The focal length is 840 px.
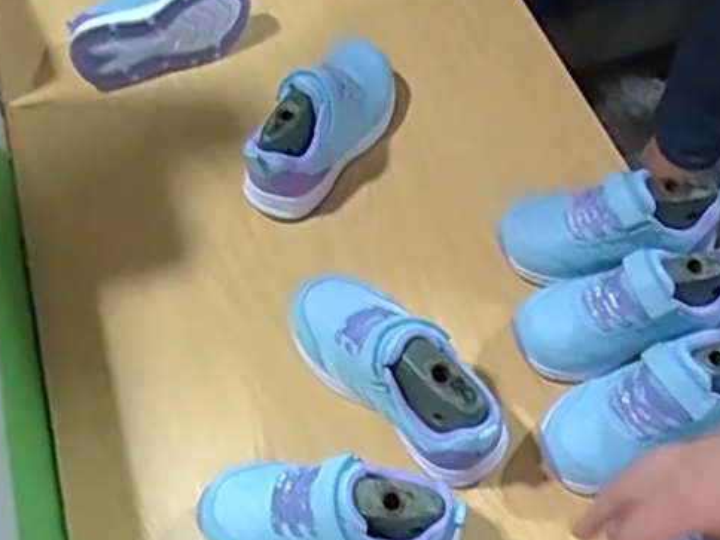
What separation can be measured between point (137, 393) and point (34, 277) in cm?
12.5

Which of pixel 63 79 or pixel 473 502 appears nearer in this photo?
pixel 473 502

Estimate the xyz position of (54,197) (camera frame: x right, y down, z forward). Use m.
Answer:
(-0.239, -0.057, 0.666)

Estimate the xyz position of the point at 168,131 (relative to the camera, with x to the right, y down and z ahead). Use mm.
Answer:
(-161, -117, 712)

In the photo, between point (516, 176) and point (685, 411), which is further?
point (516, 176)

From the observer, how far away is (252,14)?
78.1 cm

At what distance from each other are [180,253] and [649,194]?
0.346 meters

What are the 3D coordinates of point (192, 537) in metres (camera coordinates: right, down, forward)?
(-0.105, 0.169, 0.539)

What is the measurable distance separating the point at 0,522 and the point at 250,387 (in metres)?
0.188

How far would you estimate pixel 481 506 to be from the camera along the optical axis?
0.541 m

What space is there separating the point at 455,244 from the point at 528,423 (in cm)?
15.9

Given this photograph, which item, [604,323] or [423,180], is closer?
[604,323]

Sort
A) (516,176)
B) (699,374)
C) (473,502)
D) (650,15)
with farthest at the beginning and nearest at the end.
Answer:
(650,15) > (516,176) > (473,502) > (699,374)

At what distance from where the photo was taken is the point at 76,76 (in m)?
0.742

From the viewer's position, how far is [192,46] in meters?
0.736

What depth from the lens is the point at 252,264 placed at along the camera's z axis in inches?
25.13

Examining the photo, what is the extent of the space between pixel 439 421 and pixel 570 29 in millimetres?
1299

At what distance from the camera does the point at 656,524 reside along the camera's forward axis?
0.408 m

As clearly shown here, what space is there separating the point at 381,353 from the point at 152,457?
0.575 ft

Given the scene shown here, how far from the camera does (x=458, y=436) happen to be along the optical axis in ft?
1.654

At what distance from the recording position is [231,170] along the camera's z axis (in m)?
0.689

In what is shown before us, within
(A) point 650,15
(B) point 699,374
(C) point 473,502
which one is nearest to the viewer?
(B) point 699,374

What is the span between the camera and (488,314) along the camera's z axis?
61.4 centimetres
